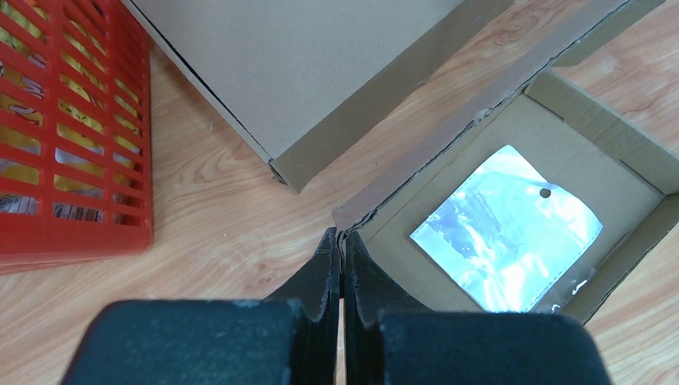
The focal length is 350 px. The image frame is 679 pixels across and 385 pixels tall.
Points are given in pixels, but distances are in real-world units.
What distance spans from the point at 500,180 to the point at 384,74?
0.391 feet

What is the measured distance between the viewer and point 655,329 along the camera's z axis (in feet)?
0.81

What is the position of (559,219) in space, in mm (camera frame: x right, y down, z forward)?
(158, 17, 254)

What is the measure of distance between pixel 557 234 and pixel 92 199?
0.31 metres

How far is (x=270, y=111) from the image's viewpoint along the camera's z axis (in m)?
0.23

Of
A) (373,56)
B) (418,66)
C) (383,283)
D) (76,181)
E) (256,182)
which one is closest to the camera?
(383,283)

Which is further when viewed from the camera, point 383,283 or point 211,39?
point 211,39

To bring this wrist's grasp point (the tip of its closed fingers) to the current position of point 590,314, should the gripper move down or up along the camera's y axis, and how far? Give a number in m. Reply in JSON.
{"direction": "down", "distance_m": 0.064}

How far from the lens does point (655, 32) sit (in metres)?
0.29

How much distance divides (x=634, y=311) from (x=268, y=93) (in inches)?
11.97

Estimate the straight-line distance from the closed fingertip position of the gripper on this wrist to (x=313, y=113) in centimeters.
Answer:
11.0

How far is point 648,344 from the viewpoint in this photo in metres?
0.24

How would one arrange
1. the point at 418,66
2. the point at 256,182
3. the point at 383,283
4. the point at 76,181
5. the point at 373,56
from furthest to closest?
the point at 256,182 → the point at 418,66 → the point at 373,56 → the point at 76,181 → the point at 383,283

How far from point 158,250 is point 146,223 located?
27mm

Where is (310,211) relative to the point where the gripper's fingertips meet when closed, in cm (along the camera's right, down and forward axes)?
(-2.7, -0.5, 12.9)

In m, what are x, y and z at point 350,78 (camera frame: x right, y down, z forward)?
(0.003, -0.079, 0.234)

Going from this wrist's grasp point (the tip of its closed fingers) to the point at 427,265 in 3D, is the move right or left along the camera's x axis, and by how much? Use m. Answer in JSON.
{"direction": "right", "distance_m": 0.063}

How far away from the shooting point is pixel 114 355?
0.03 m

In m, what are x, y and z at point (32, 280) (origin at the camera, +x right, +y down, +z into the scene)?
(-0.256, 0.069, 0.279)

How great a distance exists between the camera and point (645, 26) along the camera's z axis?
0.30 metres

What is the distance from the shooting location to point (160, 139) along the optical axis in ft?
0.98

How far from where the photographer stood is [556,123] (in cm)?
27.5

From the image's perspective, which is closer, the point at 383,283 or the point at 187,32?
the point at 383,283

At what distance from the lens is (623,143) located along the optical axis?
25.5 centimetres

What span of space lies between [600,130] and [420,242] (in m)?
0.16

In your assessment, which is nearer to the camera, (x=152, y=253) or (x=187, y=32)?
(x=187, y=32)

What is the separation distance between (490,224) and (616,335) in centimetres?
11.8
